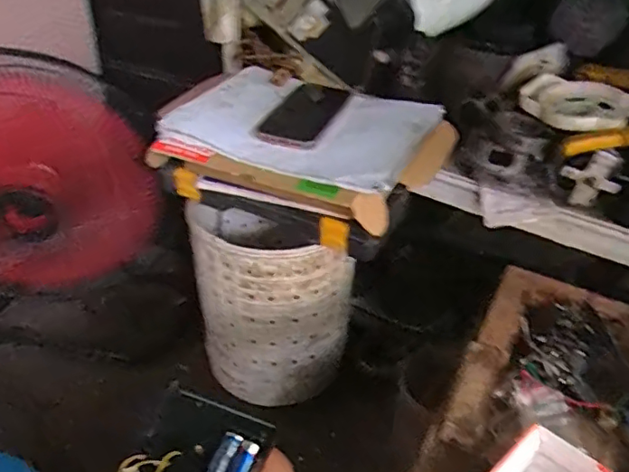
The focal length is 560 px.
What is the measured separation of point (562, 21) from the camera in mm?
869

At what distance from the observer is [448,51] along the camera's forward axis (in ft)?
2.812

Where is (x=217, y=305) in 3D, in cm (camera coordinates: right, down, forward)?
(-14.2, 10.2, 82.7)

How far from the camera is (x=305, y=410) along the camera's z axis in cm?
99.7

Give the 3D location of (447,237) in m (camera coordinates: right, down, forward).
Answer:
(0.244, 0.003, 1.017)

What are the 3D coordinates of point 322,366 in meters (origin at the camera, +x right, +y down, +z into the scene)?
(0.013, 0.217, 0.923)

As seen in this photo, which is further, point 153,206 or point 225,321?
point 153,206

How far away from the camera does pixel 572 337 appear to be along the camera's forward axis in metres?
0.644

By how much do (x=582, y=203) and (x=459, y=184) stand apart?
172mm

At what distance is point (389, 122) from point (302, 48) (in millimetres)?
256

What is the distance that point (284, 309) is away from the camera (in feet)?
2.646

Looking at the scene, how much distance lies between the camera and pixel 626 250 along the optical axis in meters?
0.748

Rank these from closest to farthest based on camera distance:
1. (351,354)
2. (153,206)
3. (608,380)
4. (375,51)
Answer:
(608,380), (375,51), (351,354), (153,206)

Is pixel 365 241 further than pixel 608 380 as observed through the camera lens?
Yes

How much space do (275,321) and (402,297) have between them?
13.38 inches

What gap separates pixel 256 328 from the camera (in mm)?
837

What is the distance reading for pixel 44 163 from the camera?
3.018ft

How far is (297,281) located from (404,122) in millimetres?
256

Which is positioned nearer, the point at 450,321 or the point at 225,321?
the point at 225,321

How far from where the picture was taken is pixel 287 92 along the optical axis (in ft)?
2.647

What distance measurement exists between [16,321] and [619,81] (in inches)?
44.70

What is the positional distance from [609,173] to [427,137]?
0.265 metres

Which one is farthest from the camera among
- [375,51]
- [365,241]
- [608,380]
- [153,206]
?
[153,206]
